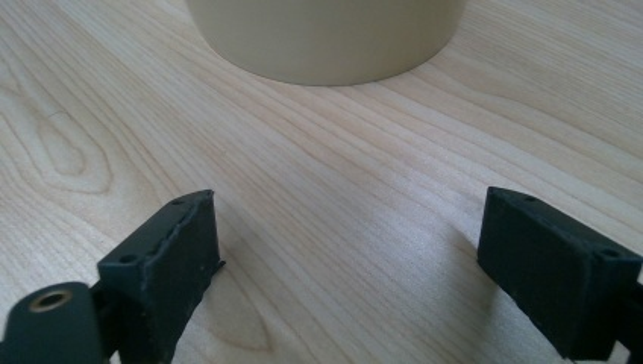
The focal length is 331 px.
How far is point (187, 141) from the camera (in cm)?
12.3
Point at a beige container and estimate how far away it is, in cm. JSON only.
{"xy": [327, 38], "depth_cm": 11.7}
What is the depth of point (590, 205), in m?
0.111
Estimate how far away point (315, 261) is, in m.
0.101
